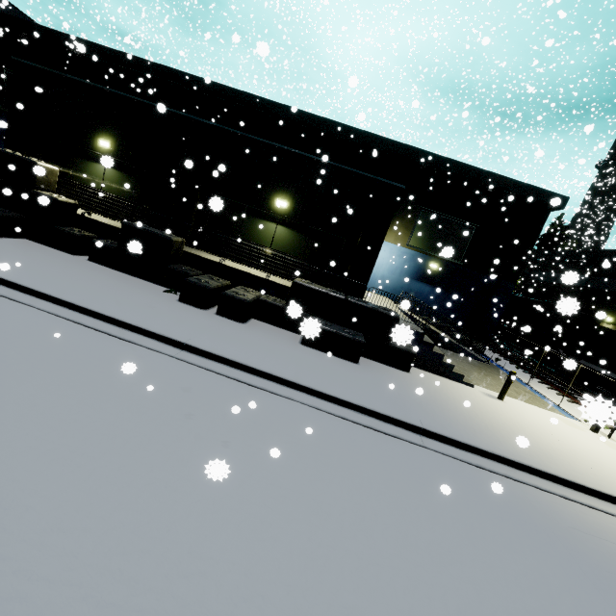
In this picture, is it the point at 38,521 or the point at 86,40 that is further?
the point at 86,40

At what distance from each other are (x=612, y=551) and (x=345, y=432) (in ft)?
16.8

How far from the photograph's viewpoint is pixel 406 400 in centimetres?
845

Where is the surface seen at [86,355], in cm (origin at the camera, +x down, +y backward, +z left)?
(94, -607, 437)

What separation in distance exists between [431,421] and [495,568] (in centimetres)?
351

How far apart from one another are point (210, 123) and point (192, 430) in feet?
40.0

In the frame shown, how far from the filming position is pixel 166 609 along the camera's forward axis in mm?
2742

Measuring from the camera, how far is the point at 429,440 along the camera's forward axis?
7160 millimetres

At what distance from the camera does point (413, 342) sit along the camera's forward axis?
11.8 metres

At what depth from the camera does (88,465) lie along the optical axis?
383cm

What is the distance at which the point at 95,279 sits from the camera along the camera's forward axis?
9680 mm

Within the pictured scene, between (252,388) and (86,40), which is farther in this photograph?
(86,40)

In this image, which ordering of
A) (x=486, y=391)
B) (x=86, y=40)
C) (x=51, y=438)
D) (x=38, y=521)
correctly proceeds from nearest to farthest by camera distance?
1. (x=38, y=521)
2. (x=51, y=438)
3. (x=486, y=391)
4. (x=86, y=40)

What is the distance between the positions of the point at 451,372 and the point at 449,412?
3511 mm

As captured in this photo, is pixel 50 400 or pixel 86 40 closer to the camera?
pixel 50 400

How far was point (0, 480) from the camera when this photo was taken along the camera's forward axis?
332 cm

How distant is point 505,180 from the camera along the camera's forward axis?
18.6m

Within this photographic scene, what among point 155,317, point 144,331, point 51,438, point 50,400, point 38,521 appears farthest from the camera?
point 155,317

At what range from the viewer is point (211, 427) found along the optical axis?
5.23 metres

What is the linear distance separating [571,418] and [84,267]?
64.1ft

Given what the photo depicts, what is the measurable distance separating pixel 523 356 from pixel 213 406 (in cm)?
2826

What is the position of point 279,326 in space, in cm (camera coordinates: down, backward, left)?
(68, -1112, 102)

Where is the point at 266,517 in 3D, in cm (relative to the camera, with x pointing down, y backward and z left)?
(267, -394, 53)
